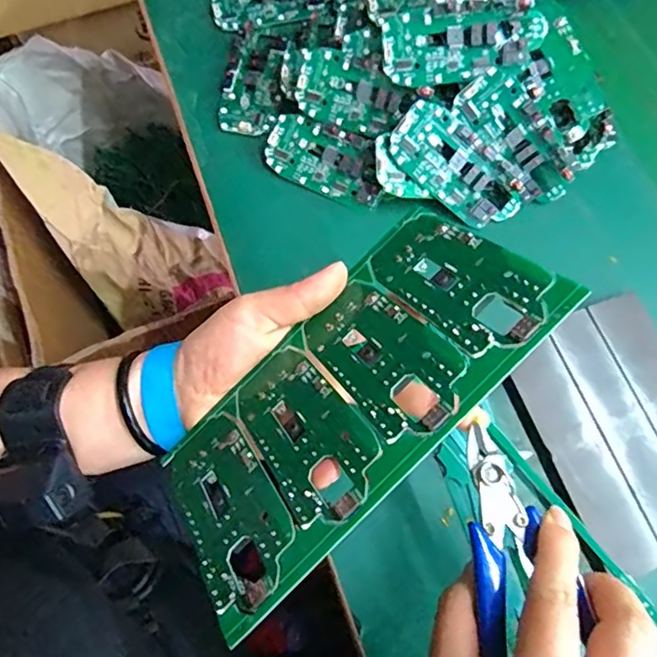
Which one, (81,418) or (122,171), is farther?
(122,171)

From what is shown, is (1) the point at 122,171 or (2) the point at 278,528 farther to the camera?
(1) the point at 122,171

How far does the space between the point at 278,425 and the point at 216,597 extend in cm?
7.5

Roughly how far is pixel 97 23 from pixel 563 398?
631 mm

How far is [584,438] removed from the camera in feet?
1.057

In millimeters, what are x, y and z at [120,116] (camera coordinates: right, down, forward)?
(-289, -294, 733)

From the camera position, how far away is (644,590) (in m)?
0.302

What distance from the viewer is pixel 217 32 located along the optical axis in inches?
16.42

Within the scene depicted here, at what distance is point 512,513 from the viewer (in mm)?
245

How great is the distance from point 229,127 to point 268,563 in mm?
304

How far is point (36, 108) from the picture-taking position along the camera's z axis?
2.178 ft

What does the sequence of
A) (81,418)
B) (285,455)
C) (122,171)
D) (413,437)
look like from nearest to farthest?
1. (413,437)
2. (285,455)
3. (81,418)
4. (122,171)

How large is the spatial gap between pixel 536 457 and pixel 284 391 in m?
0.170

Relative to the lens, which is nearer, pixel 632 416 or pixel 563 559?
pixel 563 559

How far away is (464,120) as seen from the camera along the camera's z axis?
0.345 metres

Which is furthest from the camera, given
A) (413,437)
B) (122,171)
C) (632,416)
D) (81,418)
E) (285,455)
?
(122,171)

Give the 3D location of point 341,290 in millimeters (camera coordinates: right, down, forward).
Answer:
(7, -20, 275)

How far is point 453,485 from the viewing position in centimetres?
31.8

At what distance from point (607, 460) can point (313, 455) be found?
19.3 cm

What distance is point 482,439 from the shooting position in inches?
10.09

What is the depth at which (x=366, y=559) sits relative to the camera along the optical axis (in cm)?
31.6

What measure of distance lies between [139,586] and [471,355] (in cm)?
29.8

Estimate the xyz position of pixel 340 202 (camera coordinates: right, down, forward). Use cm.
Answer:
(0.8, -8.8, 37.6)
